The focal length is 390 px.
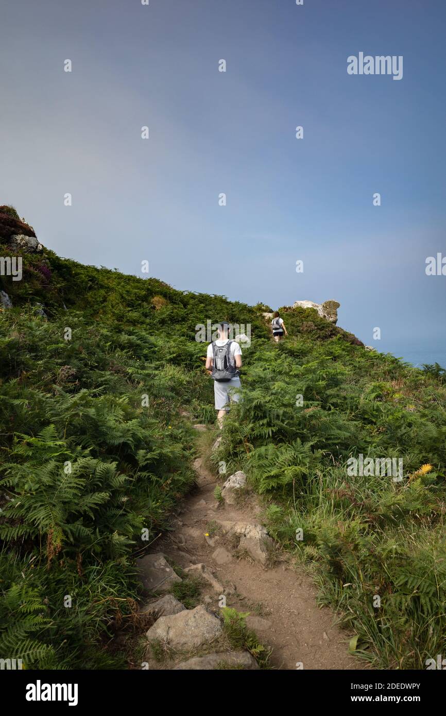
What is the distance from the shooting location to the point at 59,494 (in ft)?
12.8

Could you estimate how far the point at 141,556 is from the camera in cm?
452

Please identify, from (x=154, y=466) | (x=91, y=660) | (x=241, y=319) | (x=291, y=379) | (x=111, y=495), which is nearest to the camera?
(x=91, y=660)

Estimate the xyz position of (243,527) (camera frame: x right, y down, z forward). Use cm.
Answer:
(26, 216, 504)

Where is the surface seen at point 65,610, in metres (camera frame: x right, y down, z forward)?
(-1.35, 2.16, 3.38)

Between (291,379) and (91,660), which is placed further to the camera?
(291,379)

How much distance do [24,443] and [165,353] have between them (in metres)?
8.65

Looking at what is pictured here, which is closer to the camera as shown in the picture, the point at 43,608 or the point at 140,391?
the point at 43,608

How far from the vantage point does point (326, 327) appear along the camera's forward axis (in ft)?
81.4

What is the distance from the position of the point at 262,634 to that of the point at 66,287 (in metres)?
16.9

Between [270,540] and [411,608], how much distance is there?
1.78m

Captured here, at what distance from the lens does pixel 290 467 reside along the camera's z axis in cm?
543

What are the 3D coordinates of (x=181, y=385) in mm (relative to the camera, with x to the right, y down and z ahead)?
(-1181, 761, 11109)

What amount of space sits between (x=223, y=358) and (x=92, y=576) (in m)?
5.21

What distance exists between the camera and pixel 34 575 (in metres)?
3.45

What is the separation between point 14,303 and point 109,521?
10.7 meters

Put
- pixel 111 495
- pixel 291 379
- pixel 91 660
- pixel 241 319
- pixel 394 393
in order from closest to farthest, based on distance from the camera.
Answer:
pixel 91 660
pixel 111 495
pixel 291 379
pixel 394 393
pixel 241 319

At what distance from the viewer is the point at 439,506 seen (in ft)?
18.2

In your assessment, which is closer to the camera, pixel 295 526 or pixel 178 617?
pixel 178 617

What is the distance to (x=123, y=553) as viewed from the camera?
412 centimetres

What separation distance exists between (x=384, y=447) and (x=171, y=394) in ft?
16.1

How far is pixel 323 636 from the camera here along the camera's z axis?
3602mm

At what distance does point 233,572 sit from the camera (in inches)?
181
